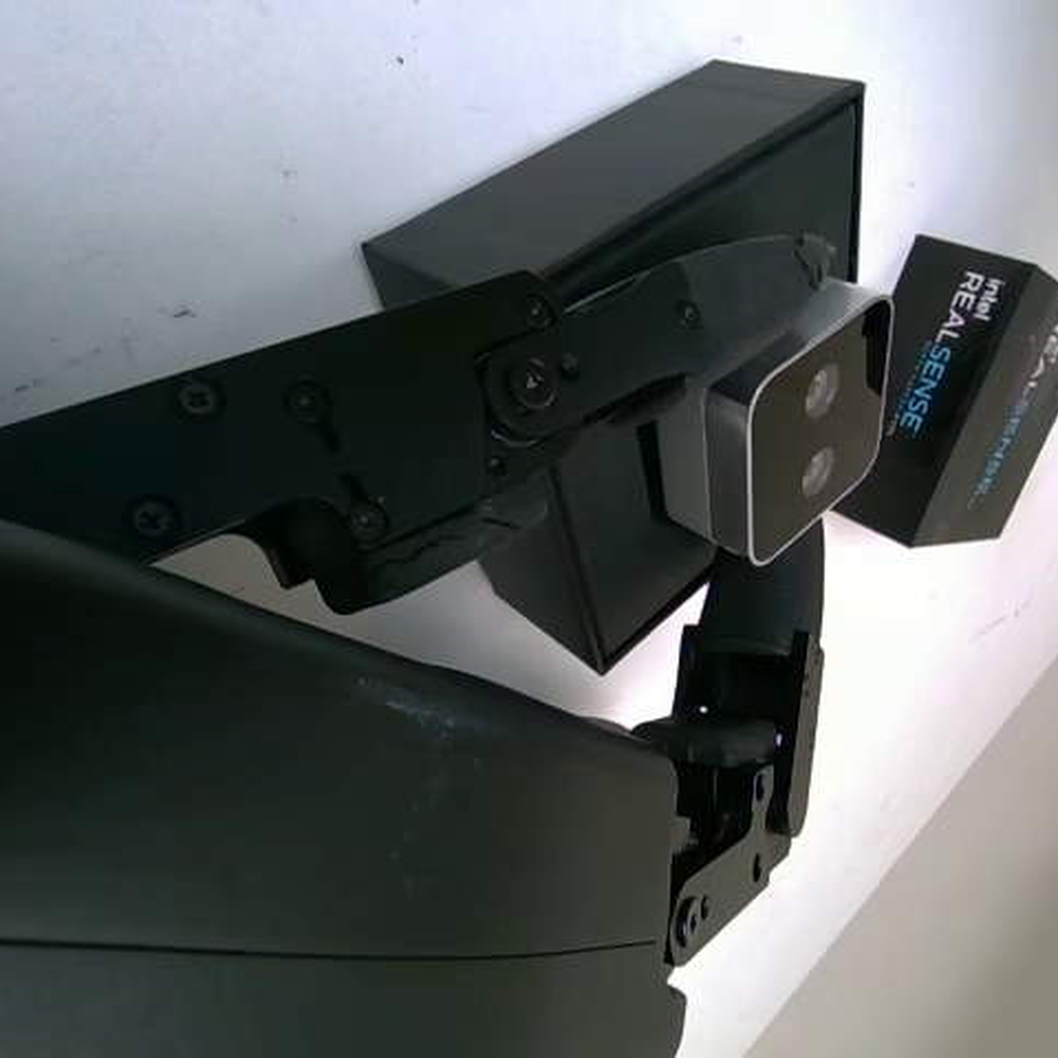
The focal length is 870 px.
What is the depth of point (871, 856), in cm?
63.0
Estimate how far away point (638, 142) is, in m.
0.154
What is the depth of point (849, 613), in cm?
37.0
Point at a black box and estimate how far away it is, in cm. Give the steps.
Location: (990, 340)
Endpoints: (898, 538), (1017, 261)
Size in pixels = sqrt((1017 - 898)^2 + (538 - 261)^2) = 301 px
Real size ≈ 9.1 cm
Distance = focal length * real size / size in pixels = 870 * 9.1 / 301 = 26.3 cm
